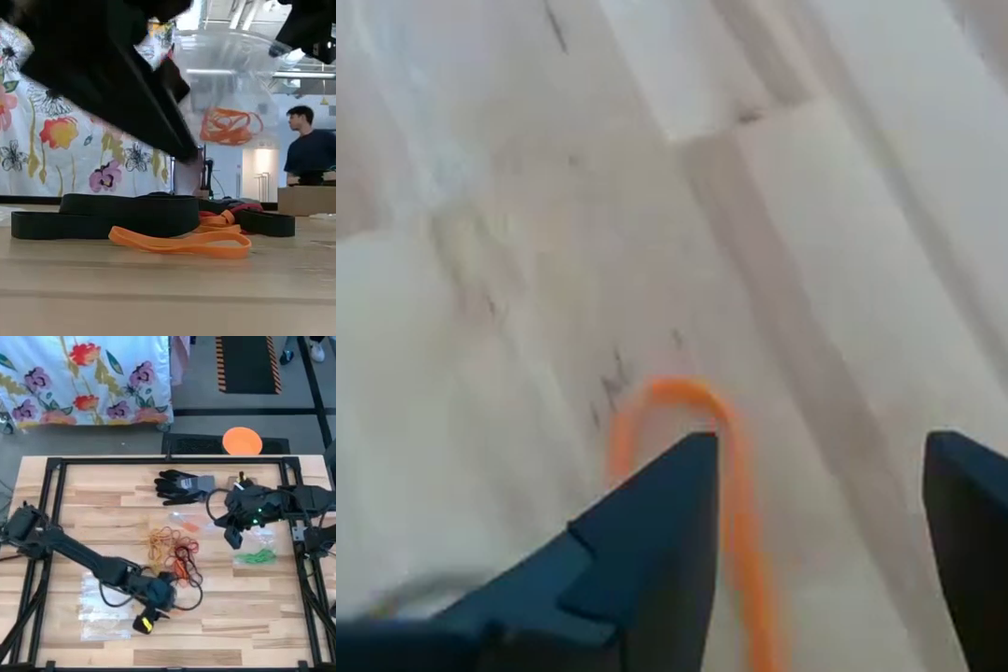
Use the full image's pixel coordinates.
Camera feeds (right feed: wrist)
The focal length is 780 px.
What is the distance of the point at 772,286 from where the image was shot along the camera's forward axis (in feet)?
0.571

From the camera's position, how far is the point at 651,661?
66 mm

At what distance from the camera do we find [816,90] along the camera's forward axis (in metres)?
0.195

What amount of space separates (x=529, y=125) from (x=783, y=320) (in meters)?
0.078

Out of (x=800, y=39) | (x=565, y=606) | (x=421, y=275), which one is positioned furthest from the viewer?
(x=800, y=39)

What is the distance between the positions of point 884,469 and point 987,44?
0.121 meters

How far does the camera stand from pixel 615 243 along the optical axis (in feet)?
0.587

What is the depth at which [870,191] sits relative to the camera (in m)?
0.183

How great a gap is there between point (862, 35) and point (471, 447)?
0.143 meters

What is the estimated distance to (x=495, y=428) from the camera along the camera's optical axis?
0.163 m

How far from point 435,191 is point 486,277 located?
2.6 centimetres

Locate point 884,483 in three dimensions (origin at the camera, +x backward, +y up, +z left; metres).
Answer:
(-0.156, -0.030, -0.044)

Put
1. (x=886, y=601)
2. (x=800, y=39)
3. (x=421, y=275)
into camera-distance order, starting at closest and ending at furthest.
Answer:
(x=886, y=601) < (x=421, y=275) < (x=800, y=39)

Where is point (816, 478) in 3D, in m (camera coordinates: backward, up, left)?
(-0.157, -0.029, -0.030)

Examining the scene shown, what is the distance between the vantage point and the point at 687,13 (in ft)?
0.673

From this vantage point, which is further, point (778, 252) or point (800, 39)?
point (800, 39)

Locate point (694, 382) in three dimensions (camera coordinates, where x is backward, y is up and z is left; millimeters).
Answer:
(-165, -10, -5)

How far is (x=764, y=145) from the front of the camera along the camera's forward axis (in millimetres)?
189

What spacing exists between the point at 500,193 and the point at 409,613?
0.092 m

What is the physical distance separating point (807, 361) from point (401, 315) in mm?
87

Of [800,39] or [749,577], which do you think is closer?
[749,577]

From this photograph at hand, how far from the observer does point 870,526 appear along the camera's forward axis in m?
0.153
